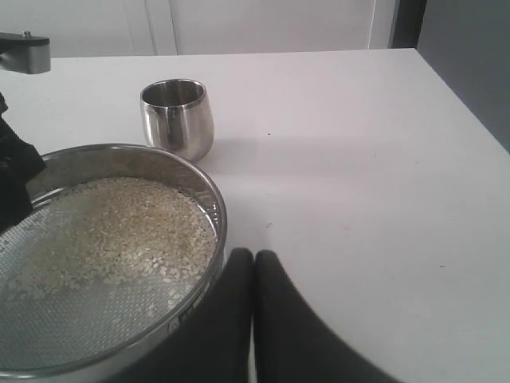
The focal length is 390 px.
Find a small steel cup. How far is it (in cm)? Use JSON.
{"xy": [176, 109], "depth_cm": 38.7}
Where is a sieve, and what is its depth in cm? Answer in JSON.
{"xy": [72, 335], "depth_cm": 24.1}
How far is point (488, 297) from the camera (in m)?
0.29
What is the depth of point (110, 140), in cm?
48.7
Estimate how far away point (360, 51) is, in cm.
69.5
